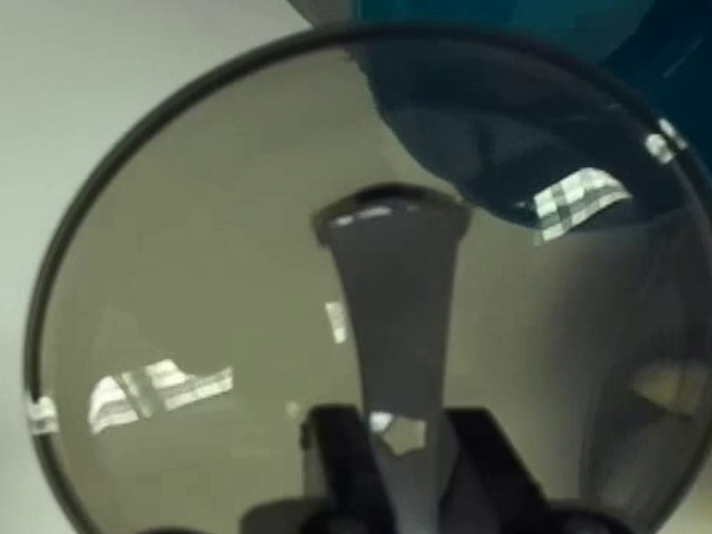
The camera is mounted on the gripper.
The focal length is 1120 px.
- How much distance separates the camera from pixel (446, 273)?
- 18.3 cm.
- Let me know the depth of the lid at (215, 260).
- 18.0 cm.
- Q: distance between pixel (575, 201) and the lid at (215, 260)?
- 5.8 cm.
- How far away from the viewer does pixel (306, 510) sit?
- 14.4 cm.
